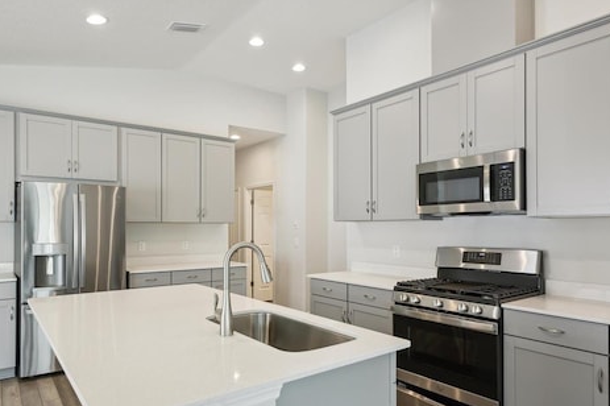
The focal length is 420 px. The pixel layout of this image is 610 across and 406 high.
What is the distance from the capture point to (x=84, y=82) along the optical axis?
4.42 m

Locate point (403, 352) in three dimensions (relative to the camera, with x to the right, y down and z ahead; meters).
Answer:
(0.69, 1.06, 3.00)

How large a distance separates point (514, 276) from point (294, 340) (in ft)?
5.69

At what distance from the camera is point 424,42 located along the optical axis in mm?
3745

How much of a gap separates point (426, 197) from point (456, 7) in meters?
1.39

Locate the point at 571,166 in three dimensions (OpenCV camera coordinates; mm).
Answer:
(1480, -196, 2520)

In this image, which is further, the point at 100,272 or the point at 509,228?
the point at 100,272

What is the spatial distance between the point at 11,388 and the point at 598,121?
14.7 ft

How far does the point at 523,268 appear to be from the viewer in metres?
2.88

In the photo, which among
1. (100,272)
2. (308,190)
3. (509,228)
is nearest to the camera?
(509,228)

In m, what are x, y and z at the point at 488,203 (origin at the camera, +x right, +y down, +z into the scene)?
(1.17, 0.01, 2.85)

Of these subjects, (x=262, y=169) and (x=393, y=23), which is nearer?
(x=393, y=23)

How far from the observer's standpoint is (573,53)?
2.53m

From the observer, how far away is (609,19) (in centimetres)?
239

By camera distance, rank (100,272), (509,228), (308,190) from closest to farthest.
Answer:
(509,228) → (100,272) → (308,190)

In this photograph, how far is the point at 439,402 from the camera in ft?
9.12

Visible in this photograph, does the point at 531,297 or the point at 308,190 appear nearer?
the point at 531,297

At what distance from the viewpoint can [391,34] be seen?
4018 millimetres

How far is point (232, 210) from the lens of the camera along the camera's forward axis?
5231 mm

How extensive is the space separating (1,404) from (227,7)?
3537 mm

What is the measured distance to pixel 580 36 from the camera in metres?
2.50

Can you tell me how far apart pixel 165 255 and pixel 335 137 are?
2437 millimetres

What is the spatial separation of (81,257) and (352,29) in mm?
3358
